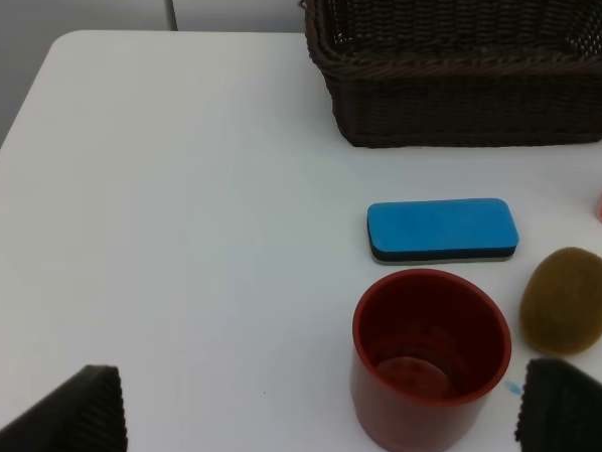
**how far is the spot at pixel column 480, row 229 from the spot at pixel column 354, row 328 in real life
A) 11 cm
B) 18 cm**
B

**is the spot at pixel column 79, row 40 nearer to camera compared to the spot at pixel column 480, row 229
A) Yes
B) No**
B

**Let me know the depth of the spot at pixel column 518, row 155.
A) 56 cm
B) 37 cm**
A

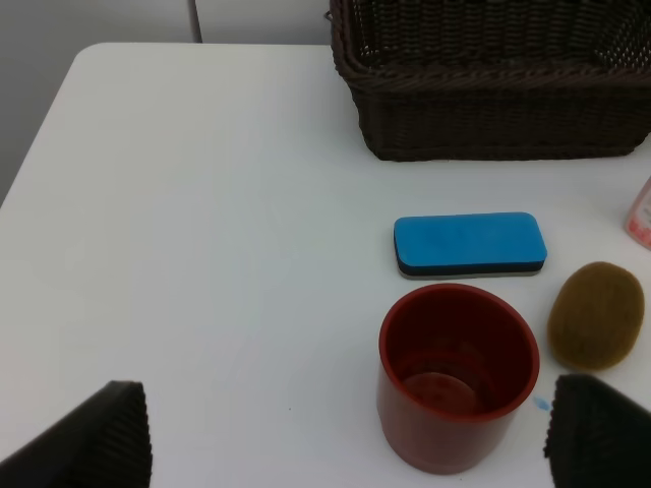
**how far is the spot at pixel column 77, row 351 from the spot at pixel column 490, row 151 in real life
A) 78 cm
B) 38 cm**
B

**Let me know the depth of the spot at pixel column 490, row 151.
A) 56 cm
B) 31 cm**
A

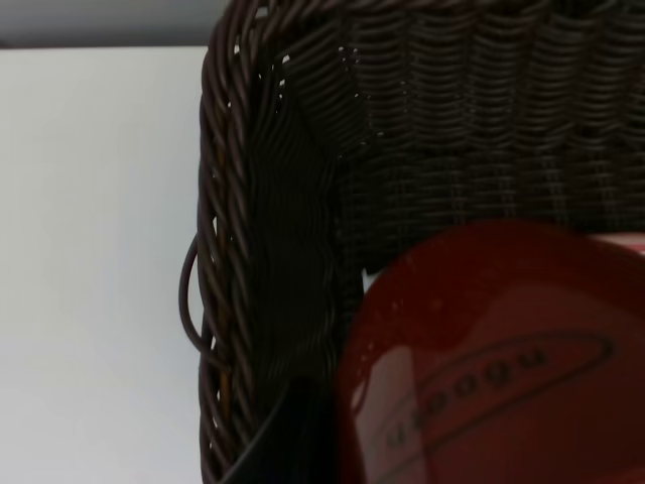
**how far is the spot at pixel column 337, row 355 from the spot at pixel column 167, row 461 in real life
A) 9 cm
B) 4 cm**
A

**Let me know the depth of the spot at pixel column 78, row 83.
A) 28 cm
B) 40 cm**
A

